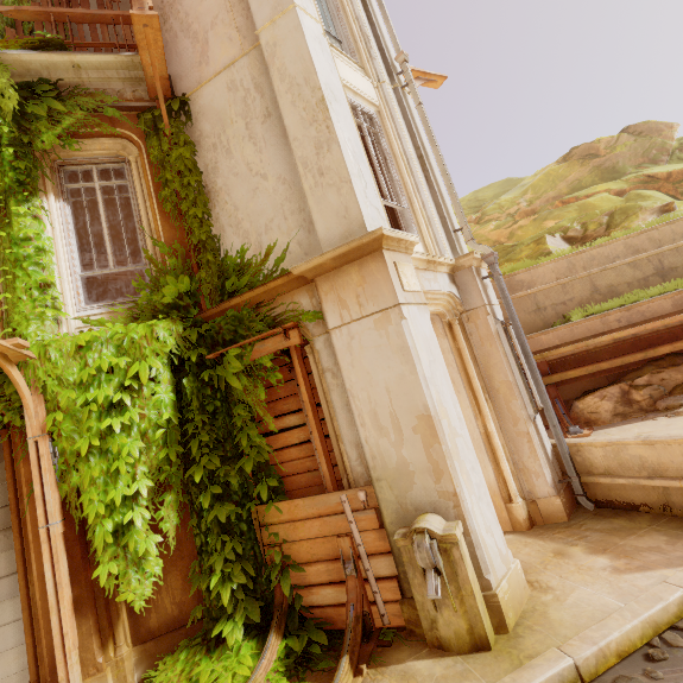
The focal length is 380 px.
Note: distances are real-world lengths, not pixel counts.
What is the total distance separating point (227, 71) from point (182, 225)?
8.56 ft

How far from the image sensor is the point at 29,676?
15.0 ft

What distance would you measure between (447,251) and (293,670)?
6327mm

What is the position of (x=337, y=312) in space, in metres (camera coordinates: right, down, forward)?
(-0.05, -0.37, 4.87)

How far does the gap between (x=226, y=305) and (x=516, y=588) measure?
5010 millimetres

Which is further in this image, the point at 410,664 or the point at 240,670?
the point at 240,670

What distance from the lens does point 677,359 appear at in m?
7.18

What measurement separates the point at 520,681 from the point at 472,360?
13.9ft

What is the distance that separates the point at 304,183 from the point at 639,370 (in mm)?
7119

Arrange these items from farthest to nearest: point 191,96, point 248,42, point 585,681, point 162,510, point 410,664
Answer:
1. point 191,96
2. point 248,42
3. point 162,510
4. point 410,664
5. point 585,681

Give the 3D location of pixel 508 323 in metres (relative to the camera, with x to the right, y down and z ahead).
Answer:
(2.84, -0.31, 6.54)

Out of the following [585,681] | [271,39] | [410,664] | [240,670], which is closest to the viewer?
[585,681]

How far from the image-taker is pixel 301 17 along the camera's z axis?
549 centimetres

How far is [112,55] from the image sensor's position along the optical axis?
19.3ft

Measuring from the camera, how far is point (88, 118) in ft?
19.7

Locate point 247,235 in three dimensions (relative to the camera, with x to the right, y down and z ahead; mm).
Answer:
(-1456, -1636, 5804)

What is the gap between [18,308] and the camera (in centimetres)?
508

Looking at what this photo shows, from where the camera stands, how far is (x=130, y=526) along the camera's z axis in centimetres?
479

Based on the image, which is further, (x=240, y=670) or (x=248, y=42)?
(x=248, y=42)

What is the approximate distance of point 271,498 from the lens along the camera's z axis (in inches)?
209

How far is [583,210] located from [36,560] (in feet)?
65.9

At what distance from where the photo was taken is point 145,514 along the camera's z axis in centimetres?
481

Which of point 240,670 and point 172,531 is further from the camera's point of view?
point 172,531
